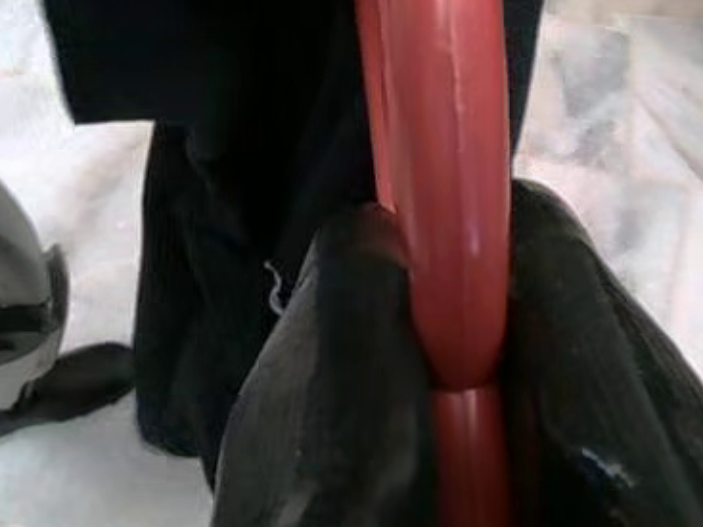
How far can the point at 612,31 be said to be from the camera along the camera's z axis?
116.6 centimetres

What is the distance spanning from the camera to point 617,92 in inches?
43.91

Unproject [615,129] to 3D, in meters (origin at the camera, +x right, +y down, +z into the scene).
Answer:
(0.376, -0.191, 1.085)

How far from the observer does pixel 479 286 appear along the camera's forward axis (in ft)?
0.203

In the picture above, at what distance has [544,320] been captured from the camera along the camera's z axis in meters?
0.064

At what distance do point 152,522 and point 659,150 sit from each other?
0.814 m

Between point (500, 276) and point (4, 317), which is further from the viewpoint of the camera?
point (4, 317)

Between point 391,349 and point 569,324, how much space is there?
1.5 centimetres

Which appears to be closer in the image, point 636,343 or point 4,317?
point 636,343

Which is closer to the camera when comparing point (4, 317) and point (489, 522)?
point (489, 522)

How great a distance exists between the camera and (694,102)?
44.35 inches

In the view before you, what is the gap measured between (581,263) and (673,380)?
0.53 inches

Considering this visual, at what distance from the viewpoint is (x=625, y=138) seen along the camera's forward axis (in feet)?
3.545

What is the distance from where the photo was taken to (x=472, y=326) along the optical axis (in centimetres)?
6.3

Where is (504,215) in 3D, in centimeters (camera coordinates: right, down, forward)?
(1.2, -0.4, 6.3)

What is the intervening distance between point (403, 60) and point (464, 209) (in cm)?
1.3

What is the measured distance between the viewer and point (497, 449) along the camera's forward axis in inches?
2.53

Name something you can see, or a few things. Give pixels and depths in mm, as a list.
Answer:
- red bar (430,71): 60 mm
